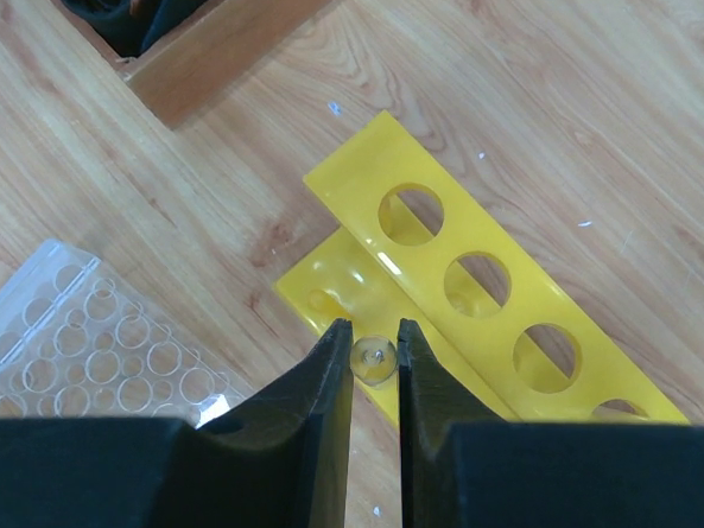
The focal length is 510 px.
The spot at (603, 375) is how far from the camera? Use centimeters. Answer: 15.2 cm
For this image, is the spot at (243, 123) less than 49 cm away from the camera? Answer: yes
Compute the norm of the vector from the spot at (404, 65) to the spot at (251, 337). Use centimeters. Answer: 16.7 cm
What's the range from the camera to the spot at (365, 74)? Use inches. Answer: 11.1 in
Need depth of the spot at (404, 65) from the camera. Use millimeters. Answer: 280 mm
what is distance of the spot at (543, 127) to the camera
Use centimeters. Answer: 26.5 cm
